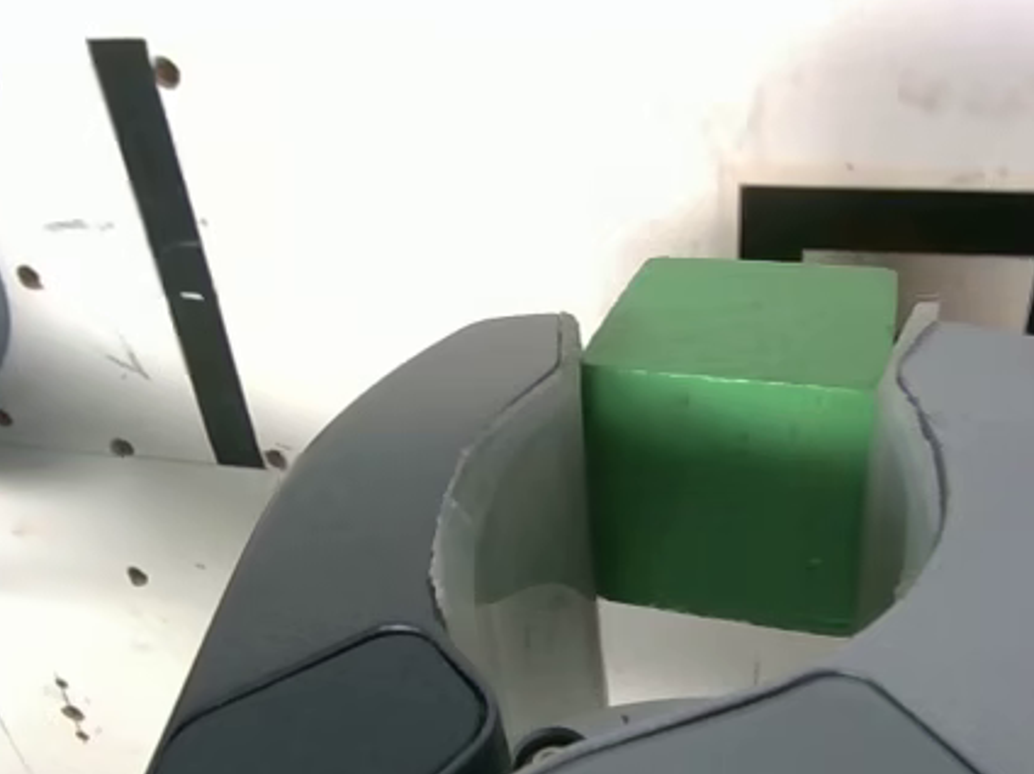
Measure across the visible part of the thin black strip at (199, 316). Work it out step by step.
Physical span ~ 14.8 cm
Edges: (115, 40), (245, 466)
Span in pixels = sqrt((245 - 115)**2 + (466 - 40)**2) = 445 px
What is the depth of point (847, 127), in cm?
24.4
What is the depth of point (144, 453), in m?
0.36
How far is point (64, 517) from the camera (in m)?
0.39
